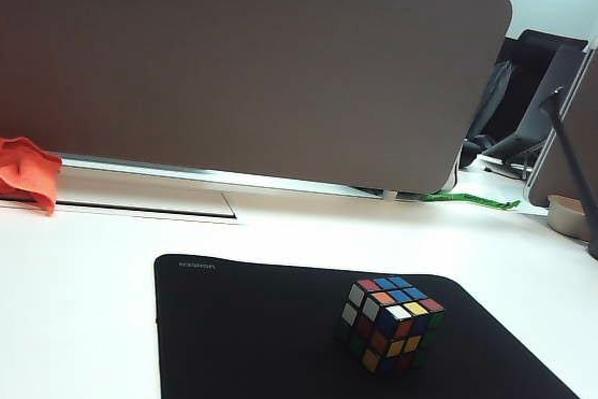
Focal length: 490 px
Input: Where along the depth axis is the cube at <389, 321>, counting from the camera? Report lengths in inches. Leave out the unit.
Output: 15.0
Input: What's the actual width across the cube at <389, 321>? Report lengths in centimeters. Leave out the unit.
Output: 8.0
